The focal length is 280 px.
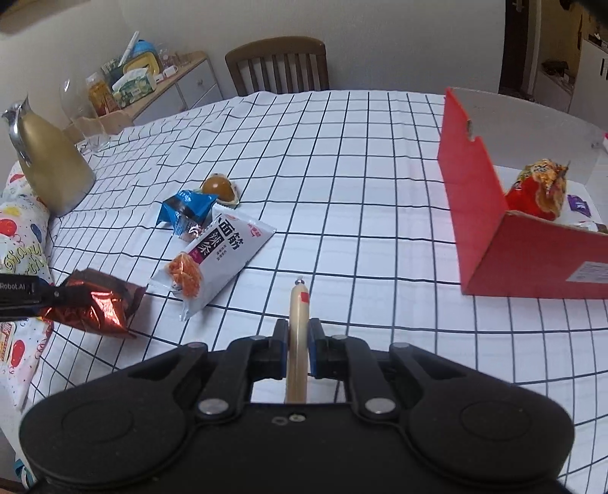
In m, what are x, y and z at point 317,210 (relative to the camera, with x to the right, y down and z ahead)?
(0.021, -0.054, 0.308)

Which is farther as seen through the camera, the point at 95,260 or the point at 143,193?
the point at 143,193

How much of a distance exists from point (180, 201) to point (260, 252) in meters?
0.11

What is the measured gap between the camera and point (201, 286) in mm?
238

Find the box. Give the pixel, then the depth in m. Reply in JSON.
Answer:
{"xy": [494, 228], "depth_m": 0.154}

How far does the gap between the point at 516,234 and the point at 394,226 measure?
0.14 metres

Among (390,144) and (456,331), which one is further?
(390,144)

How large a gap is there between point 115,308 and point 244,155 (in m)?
0.29

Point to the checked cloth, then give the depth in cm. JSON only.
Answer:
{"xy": [361, 152], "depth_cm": 35.7}

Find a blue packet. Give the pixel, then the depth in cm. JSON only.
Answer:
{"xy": [186, 209], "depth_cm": 29.7}

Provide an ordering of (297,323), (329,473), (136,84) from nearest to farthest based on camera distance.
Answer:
(329,473) → (297,323) → (136,84)

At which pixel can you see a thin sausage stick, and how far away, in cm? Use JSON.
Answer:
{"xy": [298, 315], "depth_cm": 13.2}

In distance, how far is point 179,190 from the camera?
1.269ft

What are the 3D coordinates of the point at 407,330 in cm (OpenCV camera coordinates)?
(8.9, 5.8, 21.5)

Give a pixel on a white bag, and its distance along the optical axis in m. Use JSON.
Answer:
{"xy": [224, 255], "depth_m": 0.262}

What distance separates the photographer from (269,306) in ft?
0.83

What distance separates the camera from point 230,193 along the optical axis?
0.33m

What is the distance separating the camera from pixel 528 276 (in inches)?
6.84

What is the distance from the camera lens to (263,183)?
13.92 inches

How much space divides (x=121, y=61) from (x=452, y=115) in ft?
3.96

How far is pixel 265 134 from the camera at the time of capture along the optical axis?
1.407 feet

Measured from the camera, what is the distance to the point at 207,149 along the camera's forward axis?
43.8 centimetres
